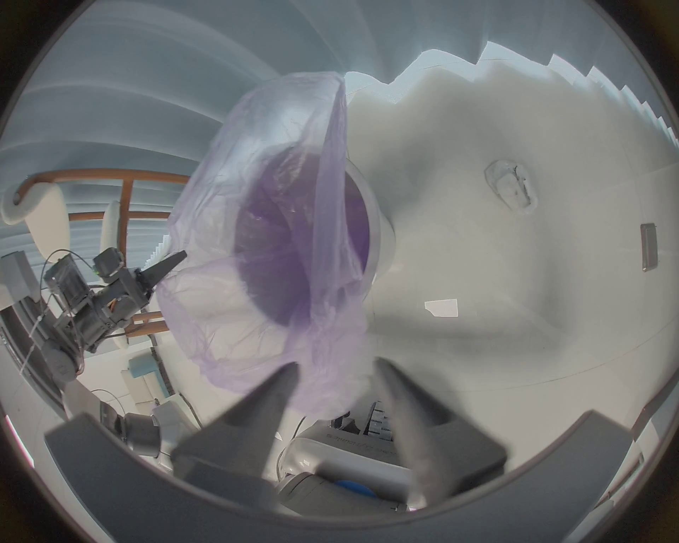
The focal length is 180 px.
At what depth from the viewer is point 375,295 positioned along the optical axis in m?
0.414

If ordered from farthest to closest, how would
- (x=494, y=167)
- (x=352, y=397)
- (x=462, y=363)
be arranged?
(x=352, y=397) > (x=462, y=363) > (x=494, y=167)

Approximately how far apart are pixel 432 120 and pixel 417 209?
0.699 feet

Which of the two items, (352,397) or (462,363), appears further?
(352,397)

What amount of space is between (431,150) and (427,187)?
85 mm

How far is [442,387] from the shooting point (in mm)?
349

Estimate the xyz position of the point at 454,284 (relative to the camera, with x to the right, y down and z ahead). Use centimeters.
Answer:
(23.3, 2.4, 33.0)

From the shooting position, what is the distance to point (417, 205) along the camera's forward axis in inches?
13.76

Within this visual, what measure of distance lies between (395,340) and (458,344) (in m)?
0.141

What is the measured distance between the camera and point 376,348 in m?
0.423

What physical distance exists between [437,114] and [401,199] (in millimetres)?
220

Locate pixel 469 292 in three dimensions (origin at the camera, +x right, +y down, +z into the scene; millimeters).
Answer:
(260, 41, 317)

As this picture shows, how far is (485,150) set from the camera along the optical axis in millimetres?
264

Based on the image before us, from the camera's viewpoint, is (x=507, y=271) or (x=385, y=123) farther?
(x=385, y=123)

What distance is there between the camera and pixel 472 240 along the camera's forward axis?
1.004 feet

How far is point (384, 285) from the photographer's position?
1.317 ft

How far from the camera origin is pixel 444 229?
330 millimetres

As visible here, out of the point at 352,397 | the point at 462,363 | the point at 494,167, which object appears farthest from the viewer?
the point at 352,397

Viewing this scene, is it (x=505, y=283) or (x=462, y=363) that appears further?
(x=462, y=363)

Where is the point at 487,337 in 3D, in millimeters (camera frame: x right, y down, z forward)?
(308, 136, 301)

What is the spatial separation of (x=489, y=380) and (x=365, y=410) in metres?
0.320

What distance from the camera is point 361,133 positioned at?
15.00 inches

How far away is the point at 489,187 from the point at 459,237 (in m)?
0.119
